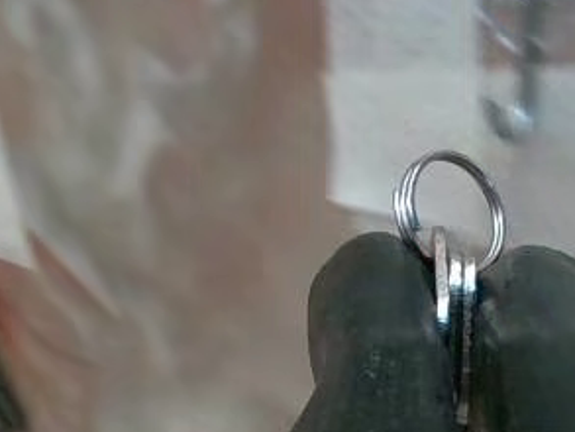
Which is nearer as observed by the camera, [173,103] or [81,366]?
[173,103]

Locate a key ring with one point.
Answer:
(448,203)

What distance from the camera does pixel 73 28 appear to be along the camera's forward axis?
19.9 cm

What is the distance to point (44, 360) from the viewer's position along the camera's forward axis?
24.9 cm

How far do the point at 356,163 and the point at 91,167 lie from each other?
8.2 cm

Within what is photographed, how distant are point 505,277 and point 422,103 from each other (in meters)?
0.05

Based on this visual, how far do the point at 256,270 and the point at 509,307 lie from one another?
0.10 m

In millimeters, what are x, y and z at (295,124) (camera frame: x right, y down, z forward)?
(2, -18, 163)

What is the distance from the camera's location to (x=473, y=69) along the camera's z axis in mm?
134

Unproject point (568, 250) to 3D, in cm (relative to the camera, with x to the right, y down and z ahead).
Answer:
(4.8, 0.6, 13.1)

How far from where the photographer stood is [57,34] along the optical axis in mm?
203

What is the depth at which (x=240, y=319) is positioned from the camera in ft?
0.62

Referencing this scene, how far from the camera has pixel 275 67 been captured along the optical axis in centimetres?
16.3

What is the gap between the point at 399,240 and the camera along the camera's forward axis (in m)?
0.11

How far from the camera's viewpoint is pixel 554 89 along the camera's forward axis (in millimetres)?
126

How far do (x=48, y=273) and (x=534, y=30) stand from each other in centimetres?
15.9

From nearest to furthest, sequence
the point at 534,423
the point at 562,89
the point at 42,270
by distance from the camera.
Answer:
the point at 534,423 < the point at 562,89 < the point at 42,270

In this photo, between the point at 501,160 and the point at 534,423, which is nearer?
the point at 534,423
